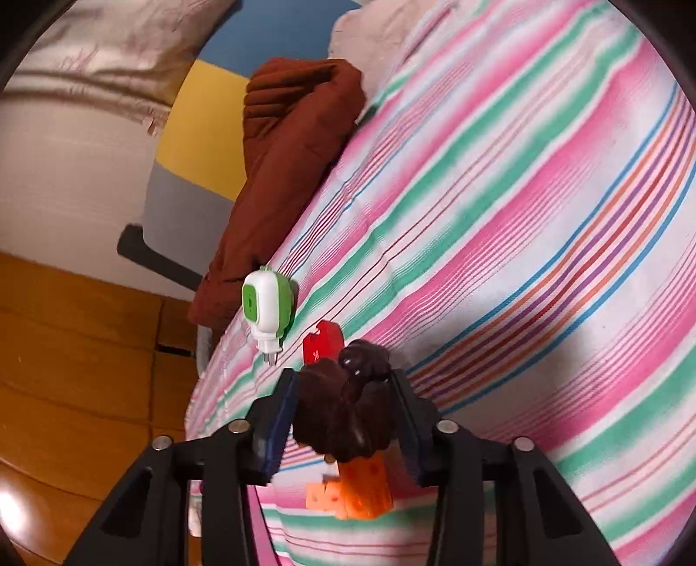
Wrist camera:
What distance separates pixel (403, 252) from the camera (mm)? No need to be exact. Return JSON.
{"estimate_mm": 168}
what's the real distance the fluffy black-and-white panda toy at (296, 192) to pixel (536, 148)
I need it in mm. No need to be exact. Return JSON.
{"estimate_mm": null}
Measure the straight-line distance from pixel (348, 168) to pixel (294, 116). I need it in mm. No need to be exact. Return JSON.
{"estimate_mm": 92}
